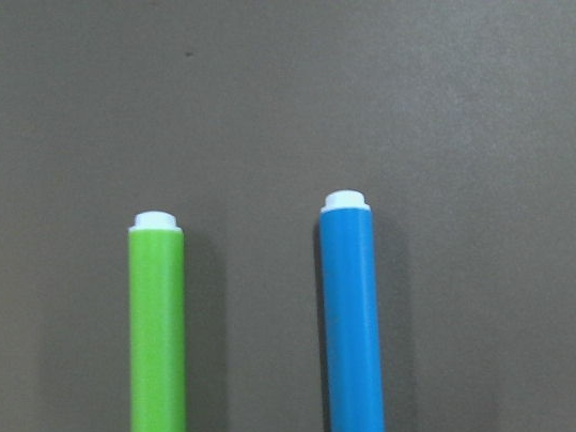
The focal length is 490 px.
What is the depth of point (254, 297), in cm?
15.6
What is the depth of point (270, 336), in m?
0.155
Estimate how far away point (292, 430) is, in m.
0.153
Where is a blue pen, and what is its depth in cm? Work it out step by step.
Position in the image: (355, 389)
Opposite edges: (327, 353), (379, 350)
Size in the image = √((379 − 327)² + (353 − 350)²) = 52 px
Actual size ≈ 1.5 cm
Distance = focal length × actual size / size in the image = 490 × 1.5 / 52 = 14.1 cm
